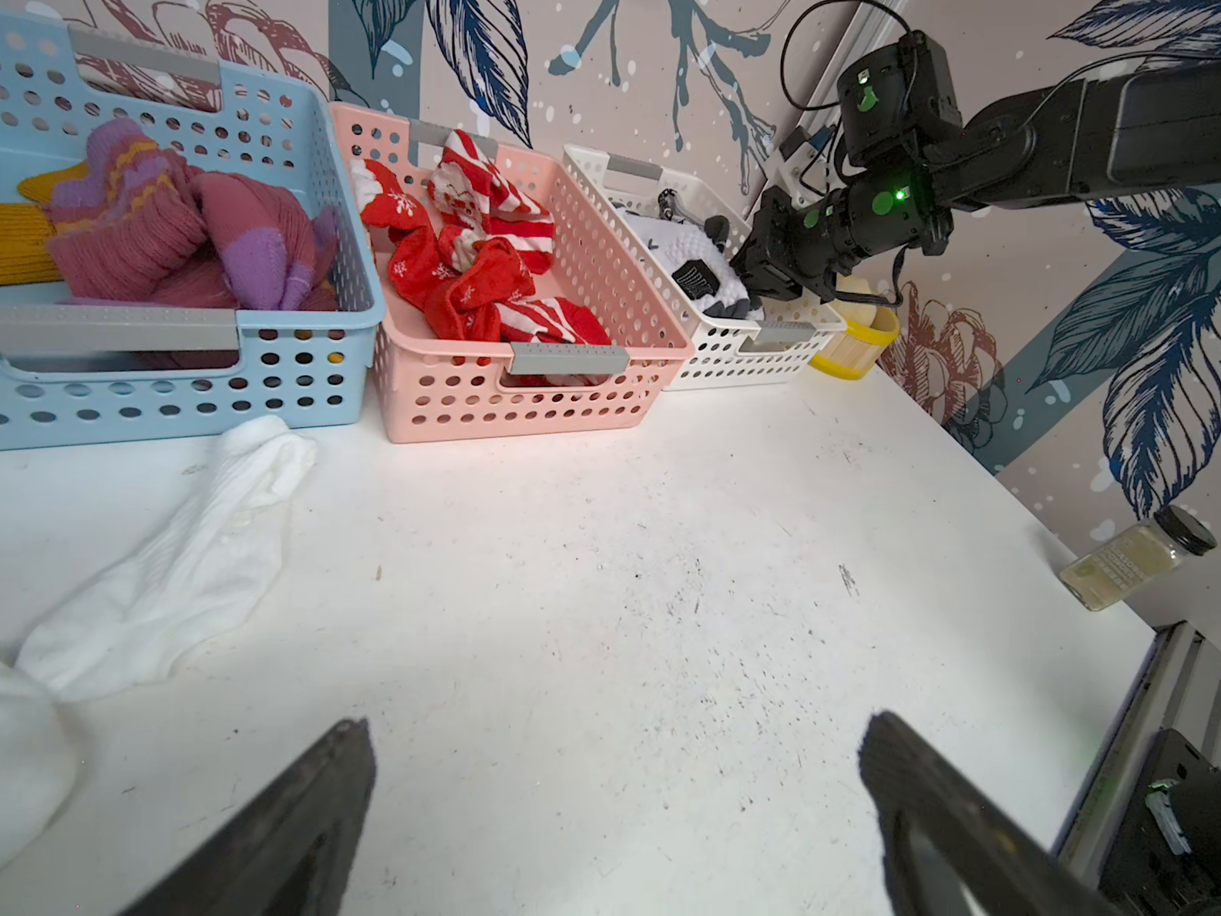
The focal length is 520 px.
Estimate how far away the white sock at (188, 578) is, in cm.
23.5
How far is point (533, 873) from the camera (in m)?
0.213
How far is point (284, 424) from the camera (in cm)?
27.3
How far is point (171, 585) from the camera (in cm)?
21.4
